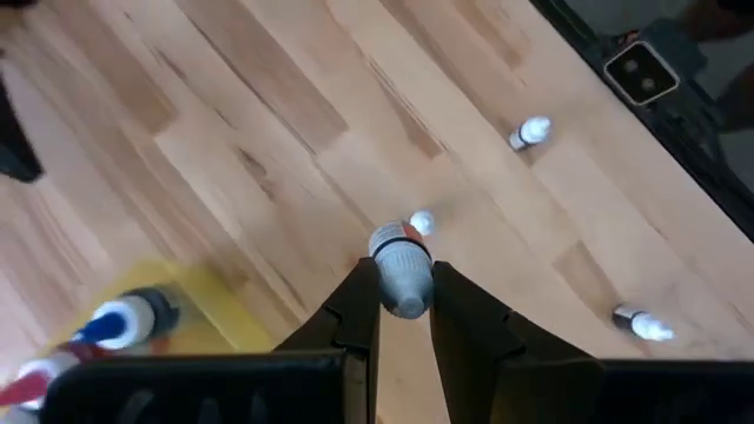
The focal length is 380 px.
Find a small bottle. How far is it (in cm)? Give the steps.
Pixel: (632, 319)
Edge pixels: (614, 312), (671, 337)
Size in the image = sqrt((671 - 614)^2 + (337 - 312)^2) = 62 px
Real size ≈ 4.2 cm
Distance from the camera = focal length * real size / size in the image = 380 * 4.2 / 62 = 25.7 cm
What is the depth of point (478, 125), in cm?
31.1
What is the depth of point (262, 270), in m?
0.307
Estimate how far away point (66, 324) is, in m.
0.306
